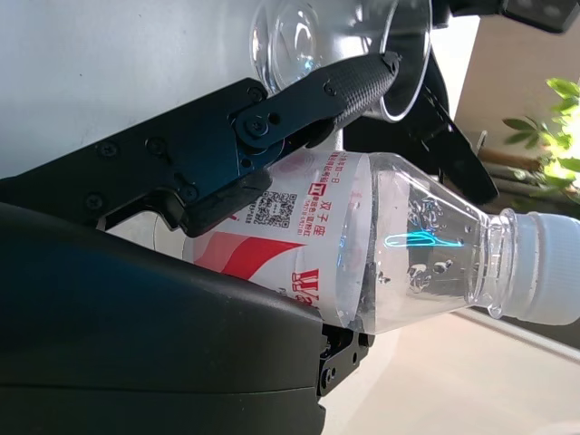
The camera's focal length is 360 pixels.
**Question:** Could you estimate how far the spot at pixel (2, 327) is from the camera, in cm? Digits only.
**Answer:** 4.4

**Question:** Please tell me the depth of the spot at pixel (59, 326) as seen from the camera. Measure in cm. Digits only.
**Answer:** 4.8

**Question:** the depth at the spot at pixel (233, 77), in cm? Digits only.
**Answer:** 19.2

**Question:** What's the distance from my viewpoint to the spot at pixel (149, 111), in cm? Digits only.
**Answer:** 15.6

